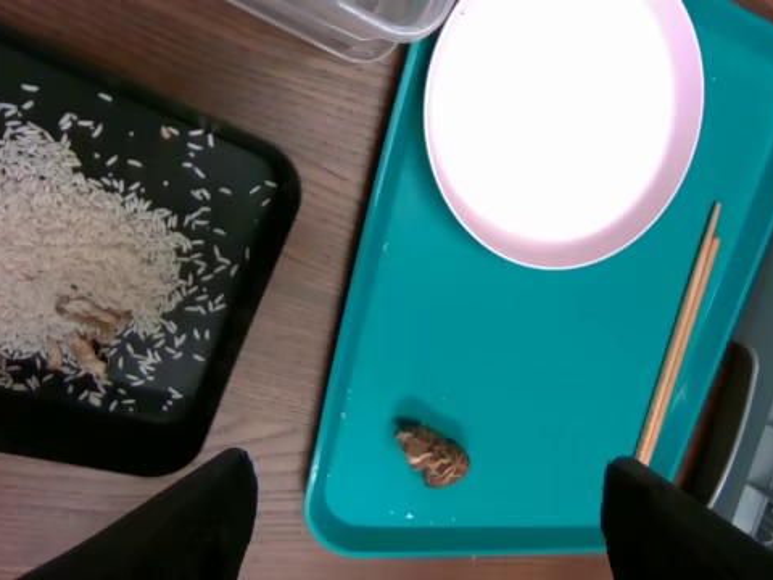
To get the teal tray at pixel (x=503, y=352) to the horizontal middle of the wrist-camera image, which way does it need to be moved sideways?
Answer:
Left.
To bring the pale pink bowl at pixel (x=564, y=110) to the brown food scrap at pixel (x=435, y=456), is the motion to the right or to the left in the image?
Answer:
Left.
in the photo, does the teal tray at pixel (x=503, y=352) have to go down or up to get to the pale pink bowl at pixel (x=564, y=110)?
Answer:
Up.
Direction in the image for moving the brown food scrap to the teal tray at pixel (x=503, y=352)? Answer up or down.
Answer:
Up.
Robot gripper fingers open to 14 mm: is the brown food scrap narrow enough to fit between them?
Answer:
No.
